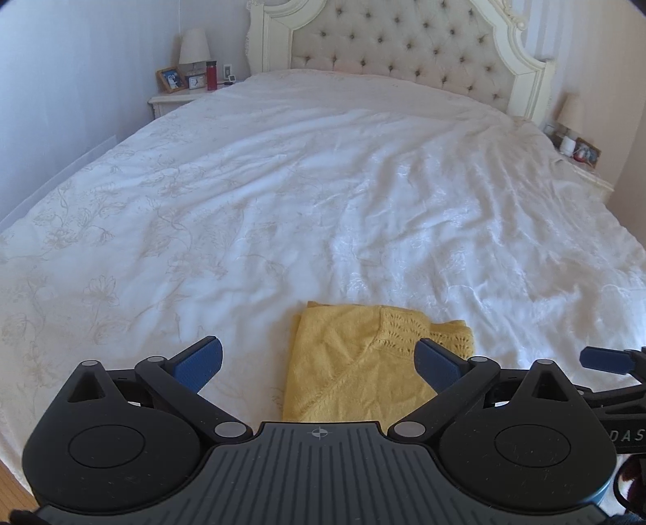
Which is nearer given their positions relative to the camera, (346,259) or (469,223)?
(346,259)

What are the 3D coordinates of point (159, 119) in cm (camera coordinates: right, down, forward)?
(-52.2, -46.5, 80.5)

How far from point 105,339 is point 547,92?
224.4 centimetres

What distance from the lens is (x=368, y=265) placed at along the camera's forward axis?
0.458 m

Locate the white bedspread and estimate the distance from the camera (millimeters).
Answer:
[323, 194], 583 millimeters

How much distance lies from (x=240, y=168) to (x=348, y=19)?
4.432 ft

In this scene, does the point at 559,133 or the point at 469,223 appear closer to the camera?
the point at 469,223

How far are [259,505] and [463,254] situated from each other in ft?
1.710

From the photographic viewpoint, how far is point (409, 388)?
30.2cm

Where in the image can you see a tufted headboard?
(404, 51)

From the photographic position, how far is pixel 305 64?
4.967 ft

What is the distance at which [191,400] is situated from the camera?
0.070m

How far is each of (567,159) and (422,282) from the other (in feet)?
5.280

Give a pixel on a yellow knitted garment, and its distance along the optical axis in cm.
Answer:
[363, 361], 32.8 cm

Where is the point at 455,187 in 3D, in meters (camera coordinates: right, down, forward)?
(0.322, -0.185, 0.682)

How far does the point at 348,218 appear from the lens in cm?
53.6

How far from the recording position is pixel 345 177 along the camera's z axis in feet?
2.128

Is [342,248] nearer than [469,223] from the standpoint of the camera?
Yes

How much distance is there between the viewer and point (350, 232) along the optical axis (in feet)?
1.669

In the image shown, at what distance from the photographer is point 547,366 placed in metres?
0.078
